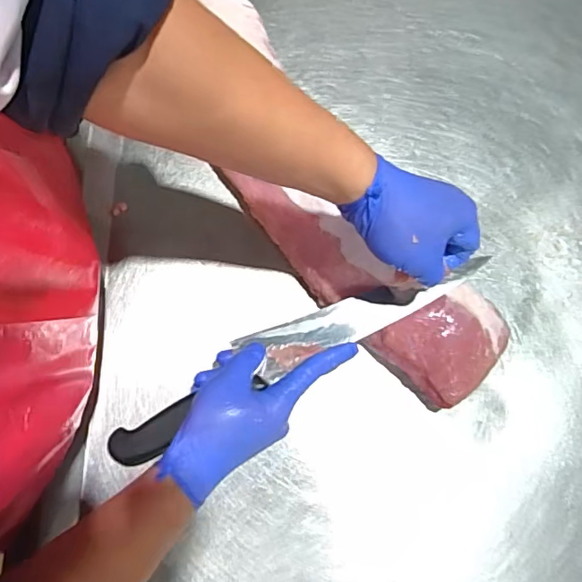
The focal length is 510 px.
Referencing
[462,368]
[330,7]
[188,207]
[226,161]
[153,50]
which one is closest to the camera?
[153,50]

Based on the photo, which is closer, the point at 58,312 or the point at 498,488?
the point at 58,312

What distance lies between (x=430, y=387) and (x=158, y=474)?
0.792 feet

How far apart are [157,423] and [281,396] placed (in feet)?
0.360

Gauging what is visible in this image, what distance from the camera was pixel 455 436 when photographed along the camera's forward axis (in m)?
0.483

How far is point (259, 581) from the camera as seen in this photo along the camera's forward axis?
0.445 m

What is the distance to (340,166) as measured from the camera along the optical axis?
334 millimetres

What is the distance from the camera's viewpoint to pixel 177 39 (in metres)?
0.277

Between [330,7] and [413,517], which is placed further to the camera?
[330,7]

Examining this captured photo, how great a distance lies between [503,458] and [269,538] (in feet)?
0.736

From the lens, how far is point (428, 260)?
1.233 feet

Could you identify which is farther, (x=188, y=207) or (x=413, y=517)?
(x=188, y=207)

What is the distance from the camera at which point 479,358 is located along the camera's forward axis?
448 mm

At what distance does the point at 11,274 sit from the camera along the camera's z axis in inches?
11.94

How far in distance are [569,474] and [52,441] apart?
0.438m

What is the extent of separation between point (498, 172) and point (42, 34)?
18.01 inches

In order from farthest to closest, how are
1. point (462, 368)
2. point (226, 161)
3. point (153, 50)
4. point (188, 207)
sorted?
point (188, 207)
point (462, 368)
point (226, 161)
point (153, 50)

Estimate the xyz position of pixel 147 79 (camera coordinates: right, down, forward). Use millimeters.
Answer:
(-79, -116, 280)

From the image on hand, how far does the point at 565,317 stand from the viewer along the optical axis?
0.511 meters

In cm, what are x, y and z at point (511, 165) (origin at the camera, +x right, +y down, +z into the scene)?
(23.9, -13.6, 55.2)

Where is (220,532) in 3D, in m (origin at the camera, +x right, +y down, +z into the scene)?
(-0.062, 0.214, 0.456)

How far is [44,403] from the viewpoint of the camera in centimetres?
34.0

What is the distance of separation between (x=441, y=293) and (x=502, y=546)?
22.9cm
